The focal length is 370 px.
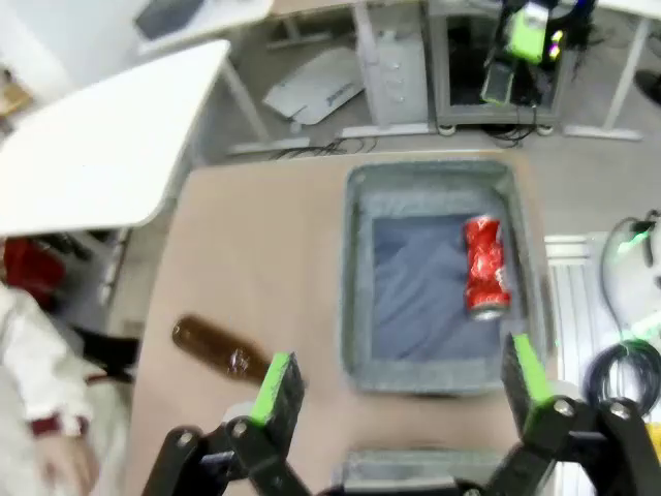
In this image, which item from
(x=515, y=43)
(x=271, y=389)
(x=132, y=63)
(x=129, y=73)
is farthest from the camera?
(x=132, y=63)

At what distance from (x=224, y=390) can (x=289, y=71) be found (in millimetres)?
2028

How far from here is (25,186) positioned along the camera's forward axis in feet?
2.791

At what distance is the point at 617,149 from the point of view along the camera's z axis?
1.369 meters

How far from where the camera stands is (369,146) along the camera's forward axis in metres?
1.660

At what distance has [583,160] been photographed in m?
1.386

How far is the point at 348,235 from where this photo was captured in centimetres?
45.4

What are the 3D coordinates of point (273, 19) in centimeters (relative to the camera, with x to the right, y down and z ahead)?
(-19.8, -80.7, 110.8)

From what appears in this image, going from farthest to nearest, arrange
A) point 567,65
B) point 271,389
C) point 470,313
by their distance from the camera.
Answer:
point 567,65
point 470,313
point 271,389

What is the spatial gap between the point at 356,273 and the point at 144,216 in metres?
0.437

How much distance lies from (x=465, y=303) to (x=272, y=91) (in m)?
1.800

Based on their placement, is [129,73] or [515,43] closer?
[515,43]

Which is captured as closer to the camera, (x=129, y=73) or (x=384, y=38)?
(x=129, y=73)

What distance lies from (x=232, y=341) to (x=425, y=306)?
0.826 ft

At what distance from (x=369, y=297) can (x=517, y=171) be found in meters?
0.303

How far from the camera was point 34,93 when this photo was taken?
1200 mm

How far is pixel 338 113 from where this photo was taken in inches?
71.02

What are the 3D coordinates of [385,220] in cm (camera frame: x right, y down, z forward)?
(7.6, -4.6, 51.5)

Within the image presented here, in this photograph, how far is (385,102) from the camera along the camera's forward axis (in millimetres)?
1537

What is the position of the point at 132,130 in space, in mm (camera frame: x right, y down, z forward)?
(-483, -300, 795)

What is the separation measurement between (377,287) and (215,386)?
257 millimetres

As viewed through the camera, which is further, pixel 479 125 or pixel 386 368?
pixel 479 125

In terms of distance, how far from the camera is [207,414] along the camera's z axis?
1.492ft
